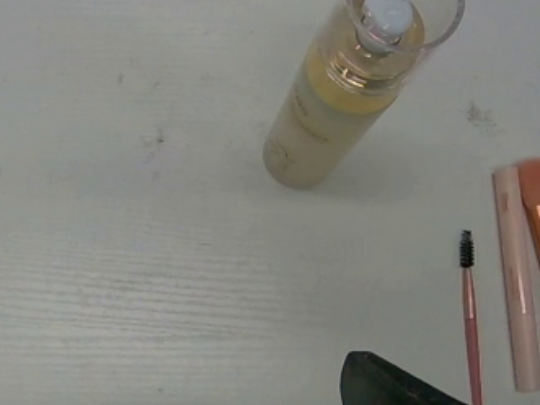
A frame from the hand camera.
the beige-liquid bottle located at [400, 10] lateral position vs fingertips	right by 8.2 cm
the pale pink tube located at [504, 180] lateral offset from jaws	right by 19.5 cm
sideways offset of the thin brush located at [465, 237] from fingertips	right by 17.1 cm
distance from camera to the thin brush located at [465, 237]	36.7 cm
